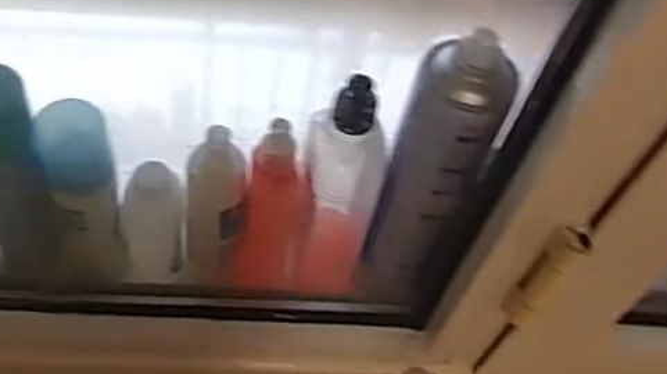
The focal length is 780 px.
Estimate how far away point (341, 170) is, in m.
0.57
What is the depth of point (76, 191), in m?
0.57
